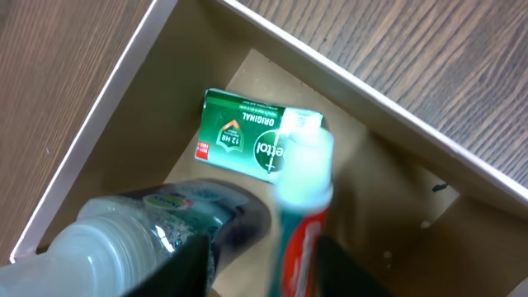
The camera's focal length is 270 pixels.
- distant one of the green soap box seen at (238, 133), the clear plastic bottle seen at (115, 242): the green soap box
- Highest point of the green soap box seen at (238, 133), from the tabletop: 3cm
